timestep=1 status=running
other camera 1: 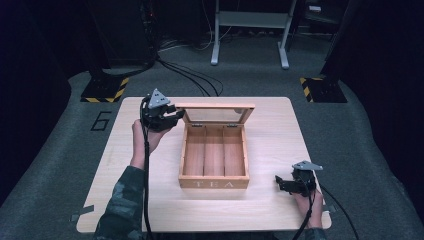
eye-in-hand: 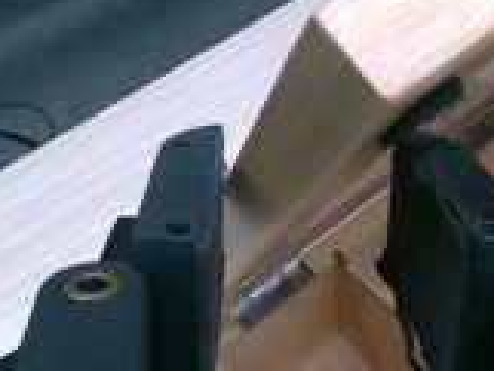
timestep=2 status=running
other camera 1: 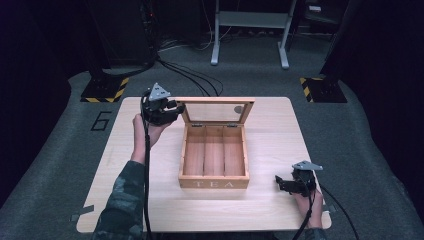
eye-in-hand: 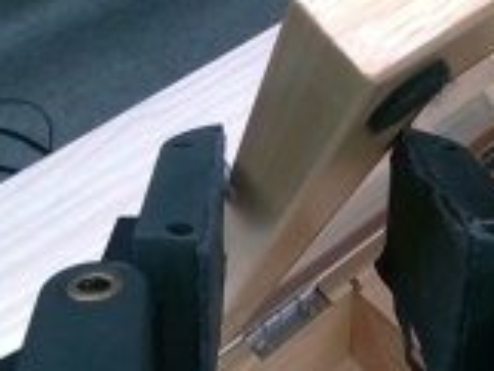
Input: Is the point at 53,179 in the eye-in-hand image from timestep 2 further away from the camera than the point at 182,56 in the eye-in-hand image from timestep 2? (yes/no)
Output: No.
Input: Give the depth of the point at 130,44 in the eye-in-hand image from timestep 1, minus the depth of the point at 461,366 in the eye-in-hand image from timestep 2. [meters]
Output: 1.57 m.
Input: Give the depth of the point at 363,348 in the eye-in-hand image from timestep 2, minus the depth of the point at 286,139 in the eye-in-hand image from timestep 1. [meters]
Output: 0.23 m.
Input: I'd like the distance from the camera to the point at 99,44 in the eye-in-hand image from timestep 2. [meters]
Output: 1.64 m.
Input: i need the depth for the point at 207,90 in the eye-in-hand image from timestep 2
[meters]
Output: 0.50 m.
